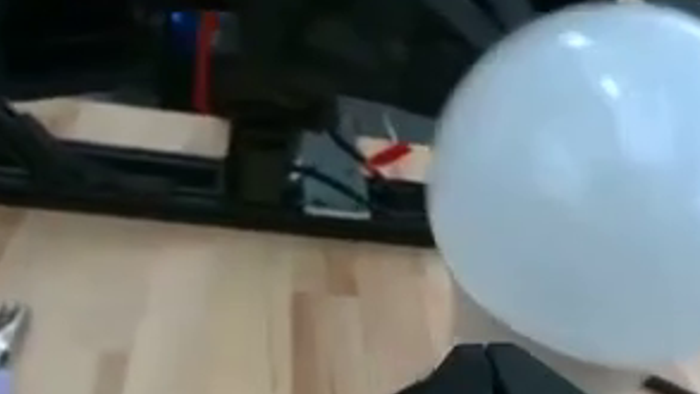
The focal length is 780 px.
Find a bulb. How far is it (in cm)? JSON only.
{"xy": [617, 170], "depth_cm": 11.9}
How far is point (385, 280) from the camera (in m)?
0.56
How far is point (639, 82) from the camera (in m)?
0.12
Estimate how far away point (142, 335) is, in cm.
45.5
